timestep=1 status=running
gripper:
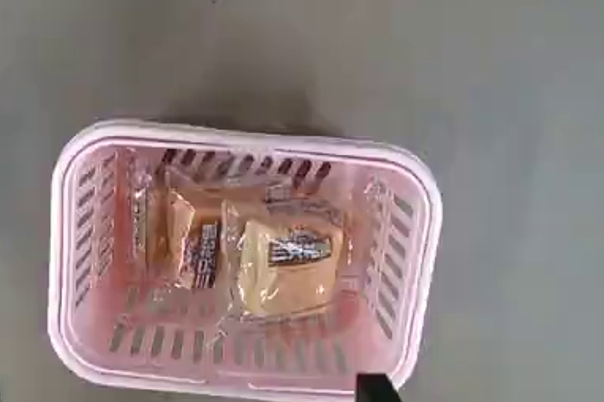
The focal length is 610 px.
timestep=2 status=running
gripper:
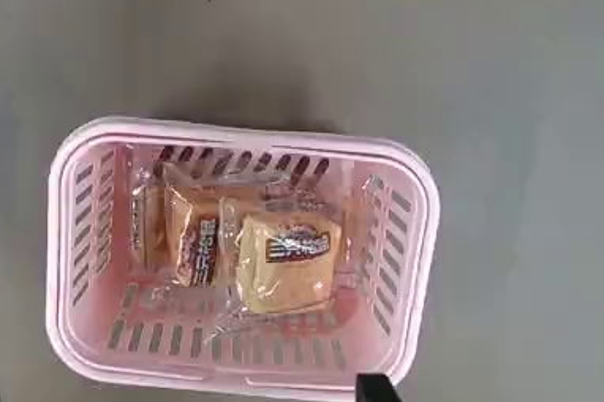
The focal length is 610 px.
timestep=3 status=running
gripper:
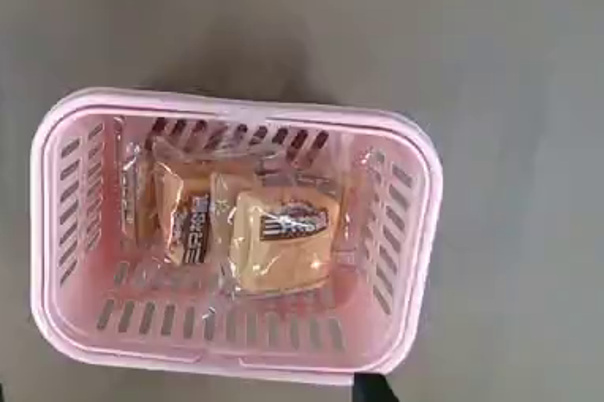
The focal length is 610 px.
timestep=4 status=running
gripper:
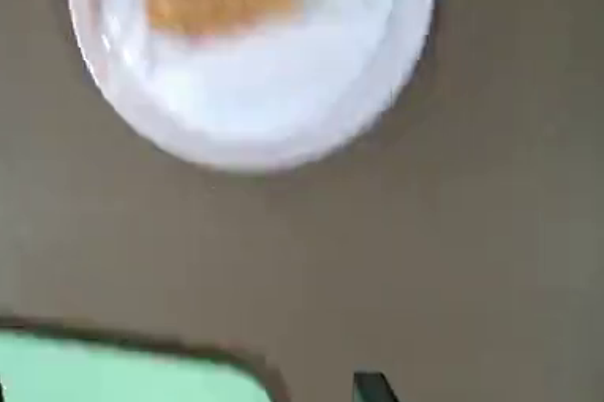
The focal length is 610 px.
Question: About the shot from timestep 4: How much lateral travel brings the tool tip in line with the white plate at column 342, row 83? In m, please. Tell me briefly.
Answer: 0.074 m to the right, roughly.

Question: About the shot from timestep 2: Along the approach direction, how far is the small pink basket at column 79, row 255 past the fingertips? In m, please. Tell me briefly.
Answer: 0.315 m in the pointing direction.

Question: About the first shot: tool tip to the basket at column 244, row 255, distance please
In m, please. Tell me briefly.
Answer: approx 0.325 m

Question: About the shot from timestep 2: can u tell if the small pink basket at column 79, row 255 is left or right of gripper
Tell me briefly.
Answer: Left, judging by the image.

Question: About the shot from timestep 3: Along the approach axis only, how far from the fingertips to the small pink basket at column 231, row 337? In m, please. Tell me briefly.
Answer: The small pink basket at column 231, row 337: 0.299 m.

